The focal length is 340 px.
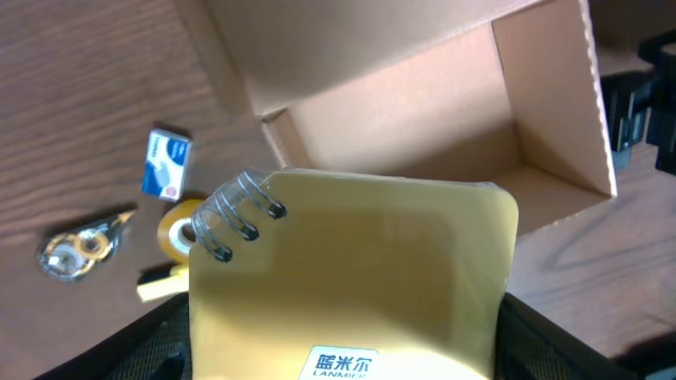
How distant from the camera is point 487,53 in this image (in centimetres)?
28.4

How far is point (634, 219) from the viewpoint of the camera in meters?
0.34

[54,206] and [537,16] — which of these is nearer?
[537,16]

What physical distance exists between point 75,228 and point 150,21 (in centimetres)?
19.4

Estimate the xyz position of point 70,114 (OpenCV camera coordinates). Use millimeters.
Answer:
(-222, -63, 278)

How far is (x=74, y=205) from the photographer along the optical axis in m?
0.30

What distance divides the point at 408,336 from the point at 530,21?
0.780ft

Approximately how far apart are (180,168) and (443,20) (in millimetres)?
225

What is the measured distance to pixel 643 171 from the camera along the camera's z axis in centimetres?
32.8

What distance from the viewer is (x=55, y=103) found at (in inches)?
10.83

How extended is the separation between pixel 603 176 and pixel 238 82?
0.771ft

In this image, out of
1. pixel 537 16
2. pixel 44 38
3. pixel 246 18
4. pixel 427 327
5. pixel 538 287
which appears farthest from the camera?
pixel 538 287

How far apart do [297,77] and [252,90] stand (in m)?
0.03

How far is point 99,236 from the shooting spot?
29.8 cm

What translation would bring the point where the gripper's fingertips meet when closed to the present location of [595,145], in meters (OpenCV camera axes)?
(0.163, -0.063, 0.121)

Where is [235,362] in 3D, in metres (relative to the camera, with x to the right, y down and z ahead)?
(-0.026, 0.042, 0.084)

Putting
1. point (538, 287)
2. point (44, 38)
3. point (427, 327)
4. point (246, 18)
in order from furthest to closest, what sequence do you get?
point (538, 287), point (44, 38), point (246, 18), point (427, 327)

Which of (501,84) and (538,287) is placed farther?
(538,287)

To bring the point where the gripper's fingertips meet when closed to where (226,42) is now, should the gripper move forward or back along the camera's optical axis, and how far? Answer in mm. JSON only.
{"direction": "forward", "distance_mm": 85}

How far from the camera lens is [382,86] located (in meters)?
0.29

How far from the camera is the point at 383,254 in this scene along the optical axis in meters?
0.08

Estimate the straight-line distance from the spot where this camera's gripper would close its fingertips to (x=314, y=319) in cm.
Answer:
1.3

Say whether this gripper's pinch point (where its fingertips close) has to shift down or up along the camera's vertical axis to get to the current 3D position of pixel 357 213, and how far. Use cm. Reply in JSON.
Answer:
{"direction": "up", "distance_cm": 2.8}

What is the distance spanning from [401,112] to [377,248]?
0.763 ft

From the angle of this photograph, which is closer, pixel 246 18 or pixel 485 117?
pixel 246 18

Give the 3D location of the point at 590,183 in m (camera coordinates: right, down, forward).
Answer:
(0.175, -0.005, 0.237)

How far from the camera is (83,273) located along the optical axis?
12.23 inches
